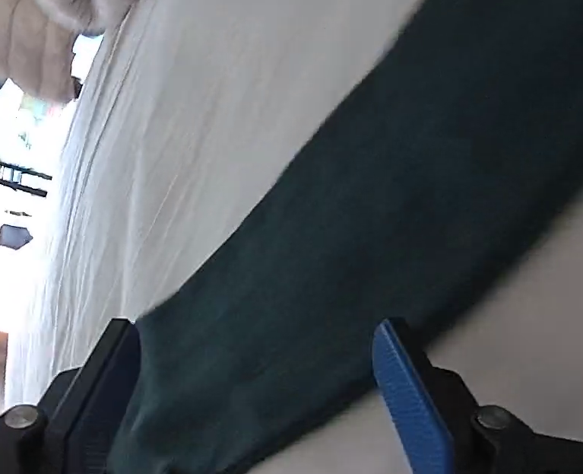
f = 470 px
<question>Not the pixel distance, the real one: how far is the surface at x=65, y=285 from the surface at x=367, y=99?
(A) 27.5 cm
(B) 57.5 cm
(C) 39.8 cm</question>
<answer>B</answer>
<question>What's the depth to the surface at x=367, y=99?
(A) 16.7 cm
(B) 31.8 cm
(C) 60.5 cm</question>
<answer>A</answer>
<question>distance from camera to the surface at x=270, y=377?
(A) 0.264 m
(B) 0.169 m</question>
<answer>B</answer>
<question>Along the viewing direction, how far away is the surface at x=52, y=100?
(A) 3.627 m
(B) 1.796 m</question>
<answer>B</answer>
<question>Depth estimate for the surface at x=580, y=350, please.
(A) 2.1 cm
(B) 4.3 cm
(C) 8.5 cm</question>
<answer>C</answer>
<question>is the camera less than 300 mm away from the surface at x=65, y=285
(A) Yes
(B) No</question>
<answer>B</answer>
